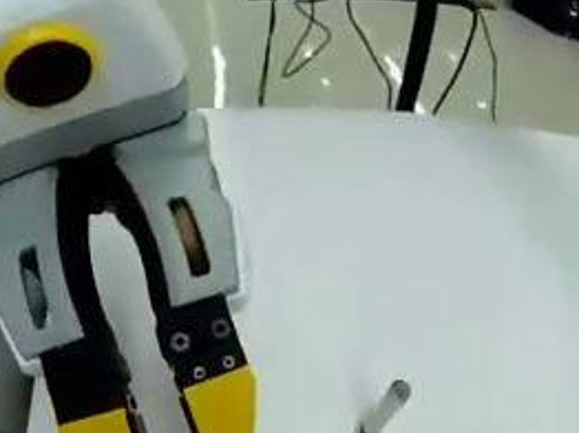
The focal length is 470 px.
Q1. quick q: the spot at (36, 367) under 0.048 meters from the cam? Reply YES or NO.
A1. NO.

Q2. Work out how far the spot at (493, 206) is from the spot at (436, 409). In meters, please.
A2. 0.229

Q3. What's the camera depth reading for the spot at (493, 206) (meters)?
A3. 0.426

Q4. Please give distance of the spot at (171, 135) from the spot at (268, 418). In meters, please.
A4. 0.178

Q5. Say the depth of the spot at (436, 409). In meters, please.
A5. 0.269

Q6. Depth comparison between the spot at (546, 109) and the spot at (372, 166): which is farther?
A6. spot at (546, 109)

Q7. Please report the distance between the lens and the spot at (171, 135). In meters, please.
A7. 0.148

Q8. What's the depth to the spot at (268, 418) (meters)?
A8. 0.252

